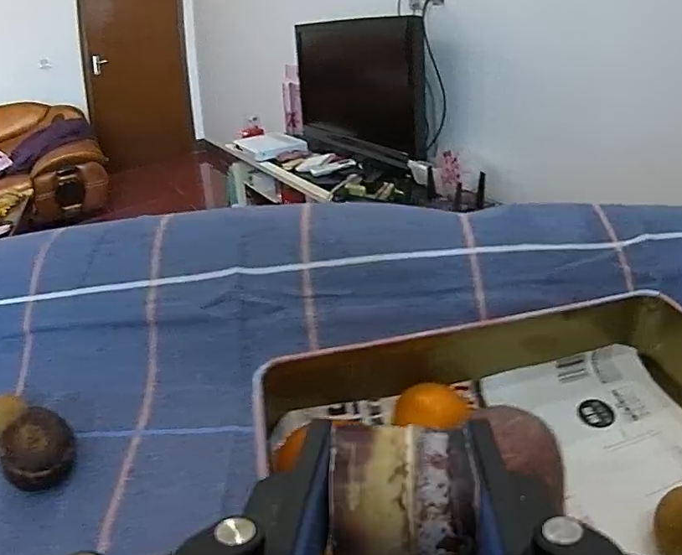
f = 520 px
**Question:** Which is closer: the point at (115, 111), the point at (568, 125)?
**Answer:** The point at (568, 125).

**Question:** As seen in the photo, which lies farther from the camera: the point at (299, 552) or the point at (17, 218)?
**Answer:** The point at (17, 218).

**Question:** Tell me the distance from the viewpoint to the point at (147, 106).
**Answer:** 3.9 m.

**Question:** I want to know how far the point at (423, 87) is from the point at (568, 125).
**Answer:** 0.5 m.

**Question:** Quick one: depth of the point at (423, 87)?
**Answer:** 1.4 m.

